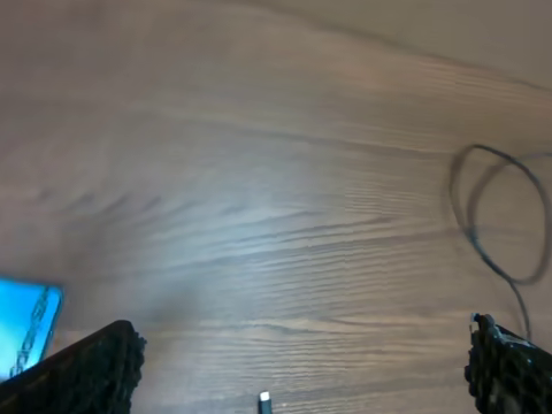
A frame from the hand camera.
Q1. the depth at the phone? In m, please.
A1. It's roughly 0.296 meters from the lens.

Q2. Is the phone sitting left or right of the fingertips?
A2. The answer is left.

